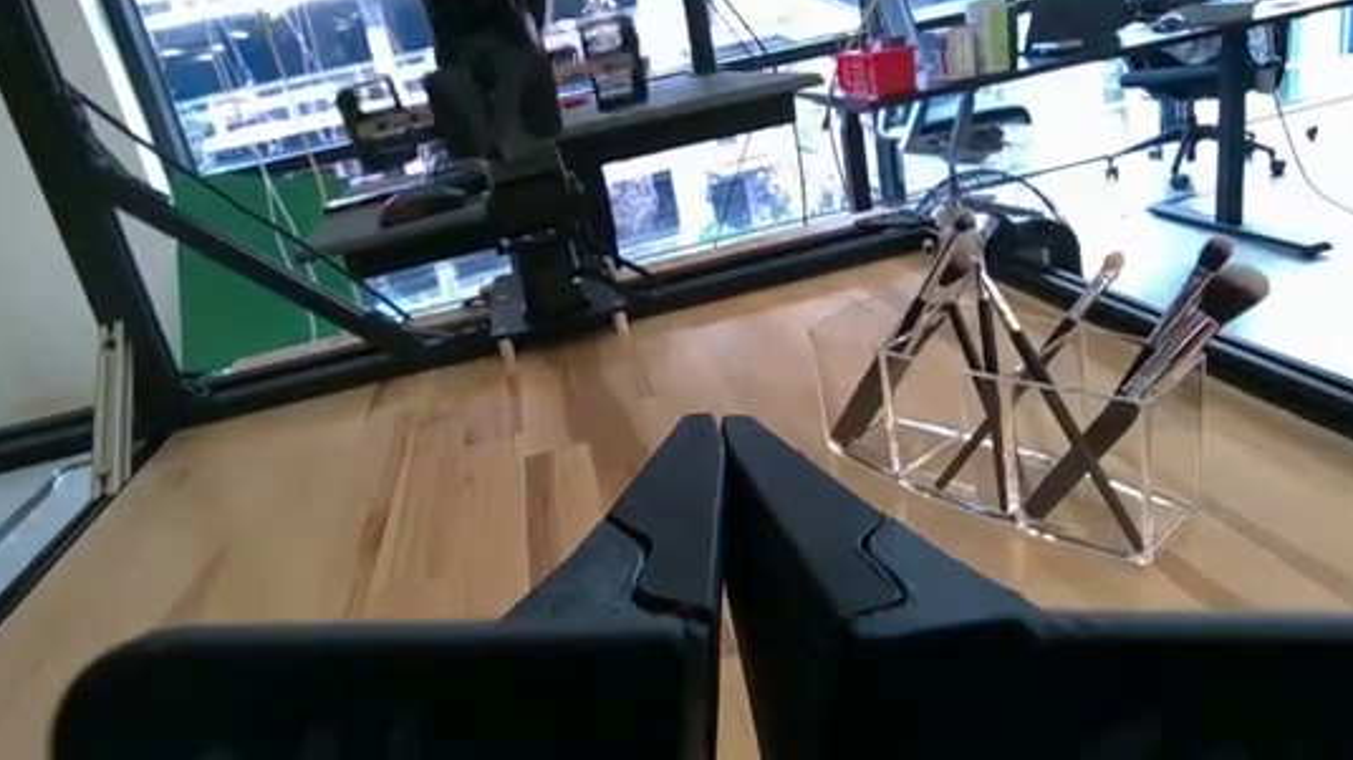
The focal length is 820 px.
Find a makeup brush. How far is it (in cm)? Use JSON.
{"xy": [1238, 289], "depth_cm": 32.6}
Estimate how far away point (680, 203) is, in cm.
321.9
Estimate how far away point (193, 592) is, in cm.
47.0
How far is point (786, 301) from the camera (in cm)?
73.5
